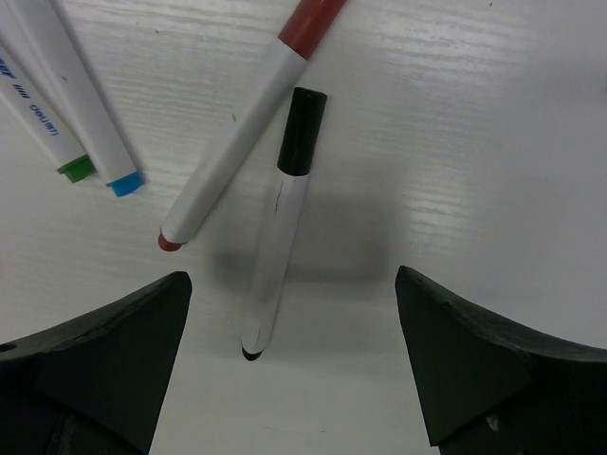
To be level with the dark red cap at (304, 30), the gripper must still advance 2.0 inches.
Between the black cap at (308, 103) and the pen at (262, 299), the end effector is closest to the pen.
With respect to the gripper tips, the lateral displacement of the dark red cap at (304, 30) is 0.2 inches to the right.
From the fingertips, the distance to the light blue cap at (125, 185) comes to 3.0 inches.
